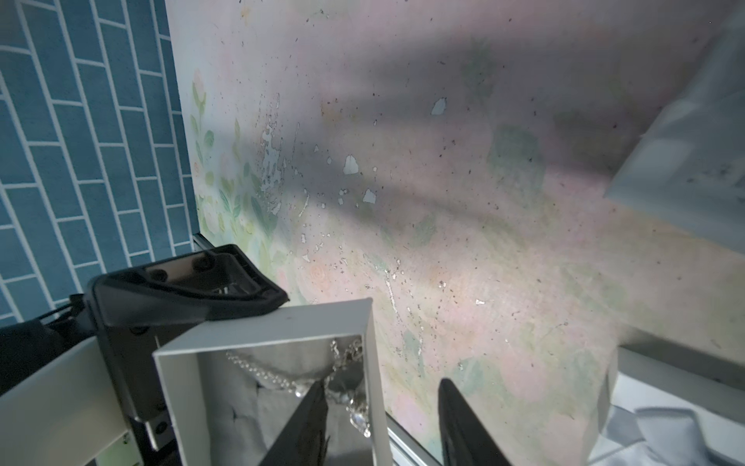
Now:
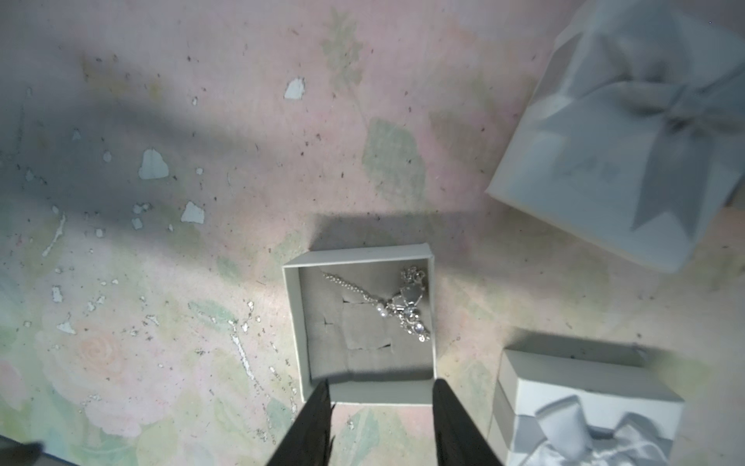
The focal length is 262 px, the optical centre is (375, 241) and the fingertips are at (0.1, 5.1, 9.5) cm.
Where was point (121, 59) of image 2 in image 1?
[339, 100]
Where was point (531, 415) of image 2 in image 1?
[629, 410]
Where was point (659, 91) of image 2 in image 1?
out of view
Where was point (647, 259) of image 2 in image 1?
out of view
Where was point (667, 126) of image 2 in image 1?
out of view
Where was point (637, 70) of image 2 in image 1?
out of view
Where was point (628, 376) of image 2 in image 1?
out of view
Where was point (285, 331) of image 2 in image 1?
[420, 284]
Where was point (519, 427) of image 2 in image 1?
[614, 417]
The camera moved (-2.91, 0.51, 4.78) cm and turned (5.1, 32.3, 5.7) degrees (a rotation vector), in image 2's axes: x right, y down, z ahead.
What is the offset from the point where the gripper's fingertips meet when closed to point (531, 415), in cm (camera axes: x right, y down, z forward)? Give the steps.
Match in image 1: (629, 410)
Lens distortion: small
Without the rotation = (629, 410) rotated by (-5.1, -32.3, -5.7) degrees = (447, 376)
Shift in x = 447 - 531 = -84 px
Pixels from centre = 447 - 375 = 72 px
Depth = (focal length * move right - pixels from centre * move ahead) / shift = (262 * (-2.91) - 72 * 4.78) / (-84) = (-762.42 - 344.16) / (-84) = -1106.58 / (-84) = 13.2 cm
Right of the camera ~ 7.8 cm
Down from the camera ~ 8.2 cm
Offset = (right, down, depth) - fingertips = (7.8, 8.2, 13.2) - (0.1, 5.1, 9.5) = (7.7, 3.1, 3.7) cm
Between the fingers? no
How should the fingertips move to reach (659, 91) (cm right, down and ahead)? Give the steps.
Match in image 1: out of view, so can't triangulate
Depth by eye ~ 9.2 cm
Right of the camera ~ 9.9 cm
Down from the camera ~ -4.9 cm
Offset = (right, down, depth) - fingertips = (9.9, -4.9, 9.2) - (0.1, 5.1, 9.5) = (9.8, -10.0, -0.3) cm
Between the fingers? no
